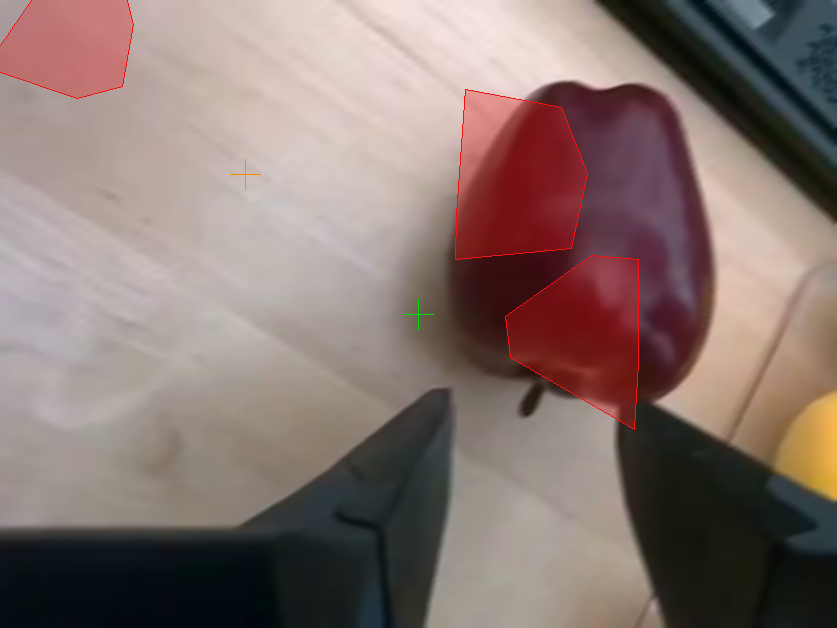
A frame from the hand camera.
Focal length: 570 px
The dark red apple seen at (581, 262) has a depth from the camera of 0.128 meters.
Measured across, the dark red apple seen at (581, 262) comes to 0.066 meters.
